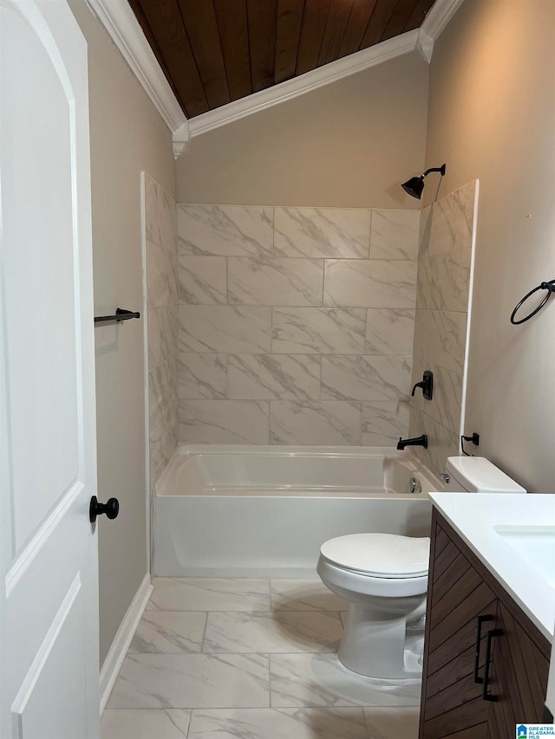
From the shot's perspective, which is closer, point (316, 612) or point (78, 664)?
point (78, 664)

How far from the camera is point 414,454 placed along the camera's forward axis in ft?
11.2

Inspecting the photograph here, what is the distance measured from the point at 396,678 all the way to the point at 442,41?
3.13 meters

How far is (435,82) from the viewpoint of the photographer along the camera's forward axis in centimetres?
316

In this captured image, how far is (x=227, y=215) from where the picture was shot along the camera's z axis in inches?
135

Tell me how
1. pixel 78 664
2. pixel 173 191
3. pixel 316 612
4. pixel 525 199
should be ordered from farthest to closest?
pixel 173 191, pixel 316 612, pixel 525 199, pixel 78 664

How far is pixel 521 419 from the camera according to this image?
77.7 inches

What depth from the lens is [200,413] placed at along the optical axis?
11.8ft

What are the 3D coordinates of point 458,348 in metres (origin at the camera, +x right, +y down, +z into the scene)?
(0.86, -0.10, 2.62)

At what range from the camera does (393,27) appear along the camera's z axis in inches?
119

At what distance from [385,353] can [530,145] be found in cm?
175

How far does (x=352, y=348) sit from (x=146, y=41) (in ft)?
6.67

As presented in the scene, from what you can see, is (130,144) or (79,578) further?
(130,144)

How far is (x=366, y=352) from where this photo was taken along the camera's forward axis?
3.54 metres

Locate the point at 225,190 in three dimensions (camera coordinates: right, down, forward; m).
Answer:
(-0.32, -1.11, 3.42)

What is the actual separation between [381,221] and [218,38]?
1.48m

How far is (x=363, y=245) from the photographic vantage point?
11.4 feet

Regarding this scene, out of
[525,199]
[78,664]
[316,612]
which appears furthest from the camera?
[316,612]

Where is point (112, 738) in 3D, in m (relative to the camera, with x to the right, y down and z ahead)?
(-0.54, 1.20, 1.80)

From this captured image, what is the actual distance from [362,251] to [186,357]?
4.24ft

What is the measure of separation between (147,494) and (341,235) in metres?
1.92

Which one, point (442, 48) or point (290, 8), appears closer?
point (290, 8)

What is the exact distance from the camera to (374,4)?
8.46ft
